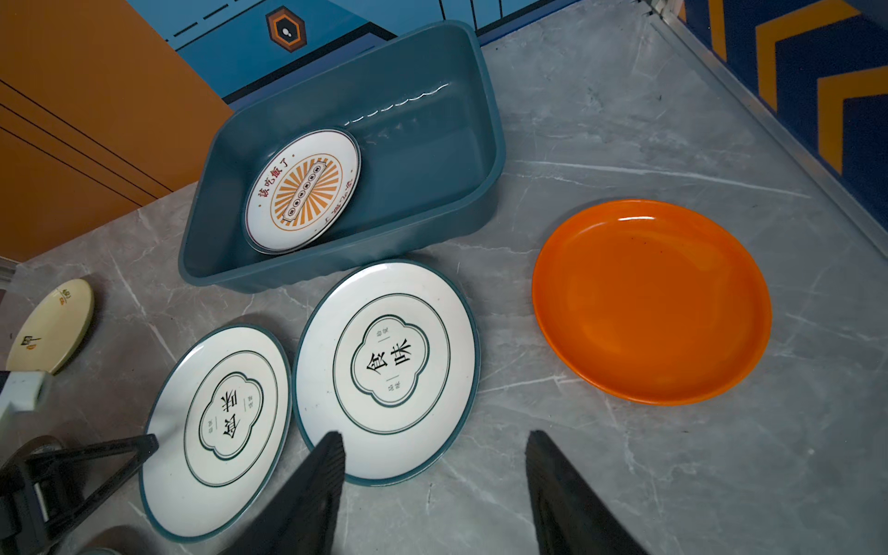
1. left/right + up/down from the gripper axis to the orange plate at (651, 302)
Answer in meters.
You'd move 0.169 meters right and 0.041 meters down.
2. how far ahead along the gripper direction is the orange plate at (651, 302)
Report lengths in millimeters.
137 millimeters or so.
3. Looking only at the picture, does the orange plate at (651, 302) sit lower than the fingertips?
No.
